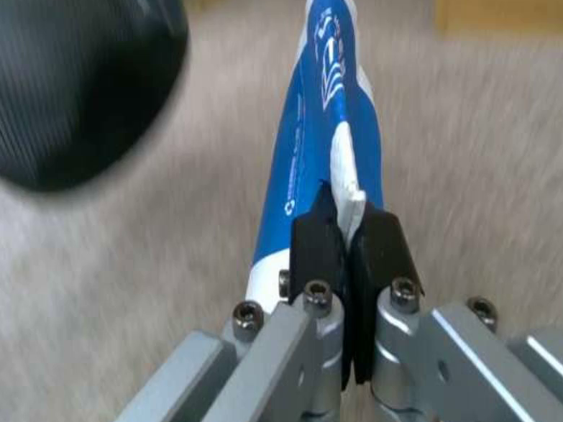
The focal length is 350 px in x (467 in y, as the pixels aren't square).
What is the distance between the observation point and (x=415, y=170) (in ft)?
1.09

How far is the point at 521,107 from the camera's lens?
0.34m

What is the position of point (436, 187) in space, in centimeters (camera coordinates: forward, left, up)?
(31.6, -14.5, 1.7)

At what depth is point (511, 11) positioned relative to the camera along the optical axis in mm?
376

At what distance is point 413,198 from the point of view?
12.35 inches

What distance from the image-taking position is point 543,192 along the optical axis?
0.908 ft

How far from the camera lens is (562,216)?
0.26 meters

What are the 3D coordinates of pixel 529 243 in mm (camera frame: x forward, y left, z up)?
(254, -191, -19)

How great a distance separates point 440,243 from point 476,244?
1.07 inches

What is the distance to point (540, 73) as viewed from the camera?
0.36 meters

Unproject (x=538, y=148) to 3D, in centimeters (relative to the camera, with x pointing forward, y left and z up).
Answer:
(30.6, -23.9, 4.4)

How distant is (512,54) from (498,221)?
0.21 metres

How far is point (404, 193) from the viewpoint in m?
0.32

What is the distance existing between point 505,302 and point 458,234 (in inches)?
2.30

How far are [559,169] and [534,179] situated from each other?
22mm

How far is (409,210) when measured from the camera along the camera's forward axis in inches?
12.07
